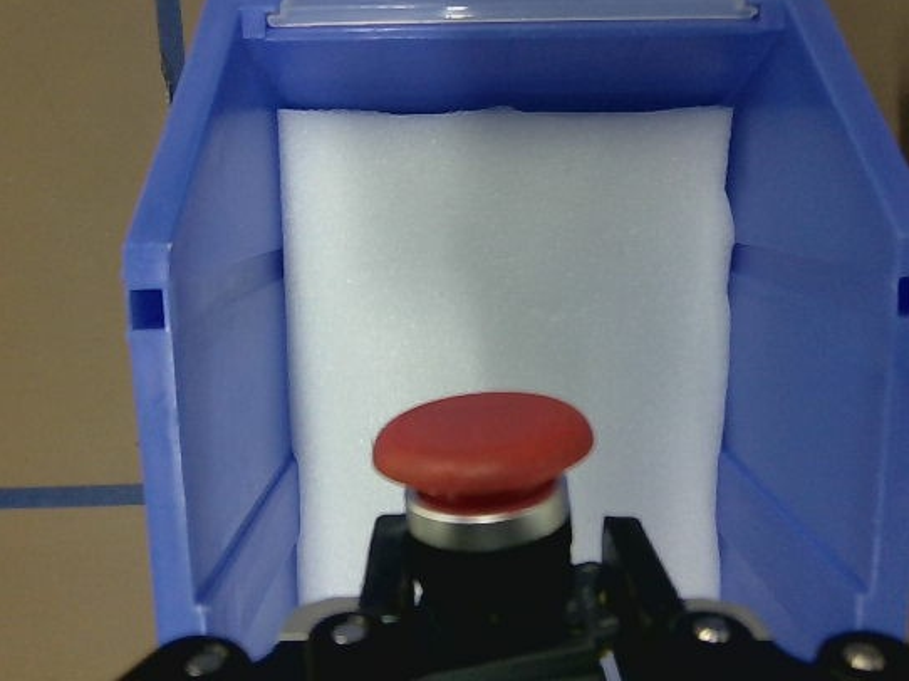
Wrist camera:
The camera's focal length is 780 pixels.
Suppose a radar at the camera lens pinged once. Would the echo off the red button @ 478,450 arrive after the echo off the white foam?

no

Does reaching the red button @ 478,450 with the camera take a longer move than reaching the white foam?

no

